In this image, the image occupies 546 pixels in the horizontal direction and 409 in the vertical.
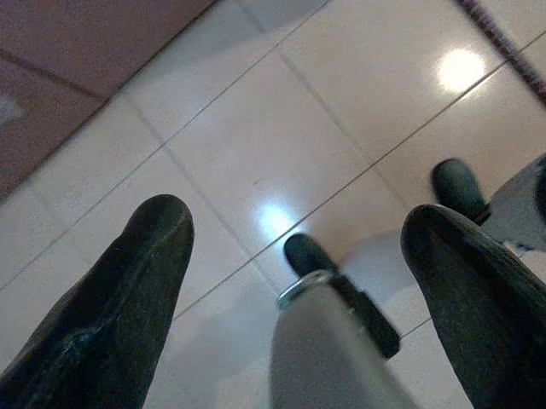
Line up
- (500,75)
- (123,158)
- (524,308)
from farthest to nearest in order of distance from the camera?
(123,158) > (500,75) > (524,308)

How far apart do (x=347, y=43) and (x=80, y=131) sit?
22.78 inches

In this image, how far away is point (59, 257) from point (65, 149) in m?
0.24

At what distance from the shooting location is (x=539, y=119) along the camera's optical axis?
0.59m

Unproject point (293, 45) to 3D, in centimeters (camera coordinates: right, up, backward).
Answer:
(3.8, 30.6, -65.1)

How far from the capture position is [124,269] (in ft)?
0.22

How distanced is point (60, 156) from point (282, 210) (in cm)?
49.7

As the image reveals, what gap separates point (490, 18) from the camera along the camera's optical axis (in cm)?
58.7

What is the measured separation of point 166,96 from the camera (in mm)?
695

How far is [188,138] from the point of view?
69.4cm

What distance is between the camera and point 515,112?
23.55 inches

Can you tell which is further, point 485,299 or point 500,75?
point 500,75

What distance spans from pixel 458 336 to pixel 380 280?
61.0 cm

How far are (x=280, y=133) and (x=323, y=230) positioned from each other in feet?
0.68

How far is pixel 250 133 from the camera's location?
0.68 meters

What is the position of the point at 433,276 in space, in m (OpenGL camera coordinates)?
(0.042, -0.019, -0.088)

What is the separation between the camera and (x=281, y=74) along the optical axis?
0.66 m

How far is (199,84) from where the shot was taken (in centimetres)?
68.4

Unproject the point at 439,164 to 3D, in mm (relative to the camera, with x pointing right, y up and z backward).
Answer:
(306, 76, -626)

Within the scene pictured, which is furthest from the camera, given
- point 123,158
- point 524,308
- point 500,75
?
point 123,158

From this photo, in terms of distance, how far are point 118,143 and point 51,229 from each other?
25.3cm

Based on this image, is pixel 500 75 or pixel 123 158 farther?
pixel 123 158

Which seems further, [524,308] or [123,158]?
[123,158]
